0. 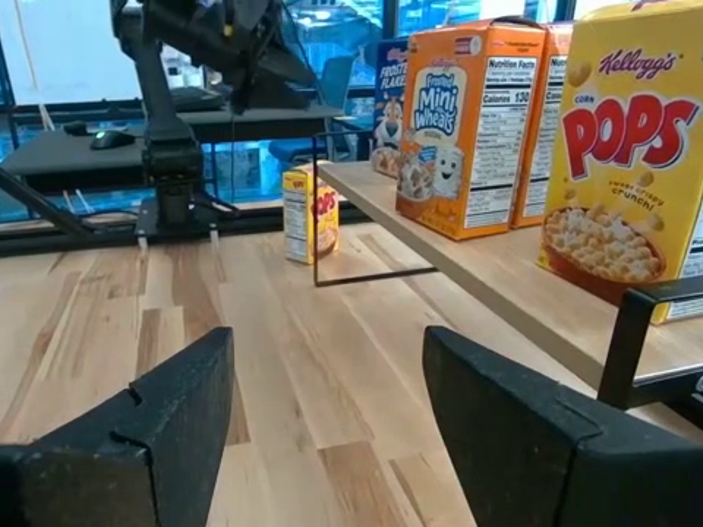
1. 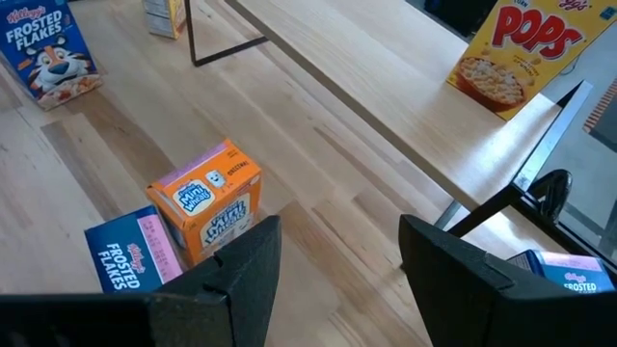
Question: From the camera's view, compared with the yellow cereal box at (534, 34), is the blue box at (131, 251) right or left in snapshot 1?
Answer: left

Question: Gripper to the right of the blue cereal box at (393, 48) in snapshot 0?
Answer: no

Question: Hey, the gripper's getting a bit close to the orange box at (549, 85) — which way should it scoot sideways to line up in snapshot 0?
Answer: right

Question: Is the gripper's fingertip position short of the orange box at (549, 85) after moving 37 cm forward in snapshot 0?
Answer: no

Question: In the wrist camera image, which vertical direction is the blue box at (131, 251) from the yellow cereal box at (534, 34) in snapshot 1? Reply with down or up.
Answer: down

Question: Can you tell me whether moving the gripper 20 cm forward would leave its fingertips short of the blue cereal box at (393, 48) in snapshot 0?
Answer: yes

